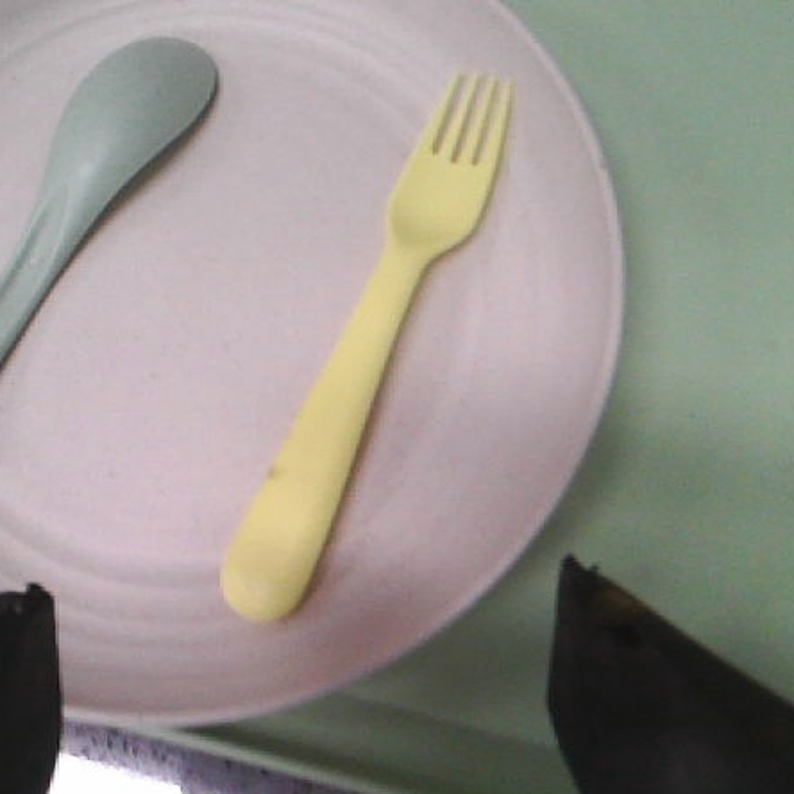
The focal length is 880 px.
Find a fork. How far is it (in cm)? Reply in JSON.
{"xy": [440, 195], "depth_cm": 25.0}
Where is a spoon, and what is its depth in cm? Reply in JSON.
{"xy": [147, 93], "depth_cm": 25.5}
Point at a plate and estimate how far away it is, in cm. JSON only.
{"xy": [99, 478], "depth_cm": 24.0}
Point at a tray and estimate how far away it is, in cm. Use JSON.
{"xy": [714, 499], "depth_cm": 22.5}
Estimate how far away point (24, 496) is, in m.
0.24
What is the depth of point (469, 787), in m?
0.21
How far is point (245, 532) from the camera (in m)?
0.23
